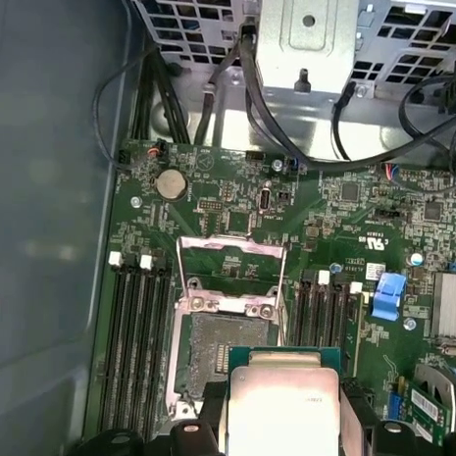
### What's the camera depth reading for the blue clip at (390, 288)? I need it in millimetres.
259

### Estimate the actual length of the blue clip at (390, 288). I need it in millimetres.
31

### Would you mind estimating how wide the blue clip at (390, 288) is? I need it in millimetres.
18

